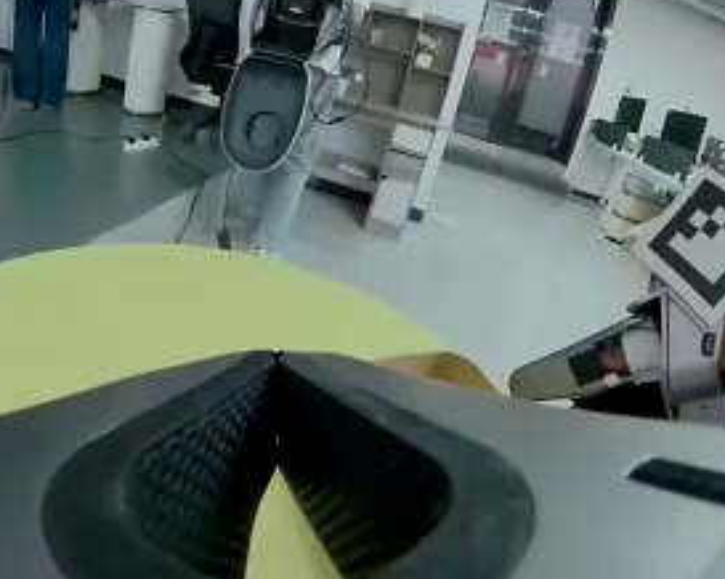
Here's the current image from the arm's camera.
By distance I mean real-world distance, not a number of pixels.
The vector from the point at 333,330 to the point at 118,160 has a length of 160 cm.
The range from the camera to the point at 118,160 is 150 cm.
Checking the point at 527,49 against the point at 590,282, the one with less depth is the point at 590,282.
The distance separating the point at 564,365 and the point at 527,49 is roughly 480 cm.
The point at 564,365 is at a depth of 25 cm.
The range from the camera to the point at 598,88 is 395 cm.
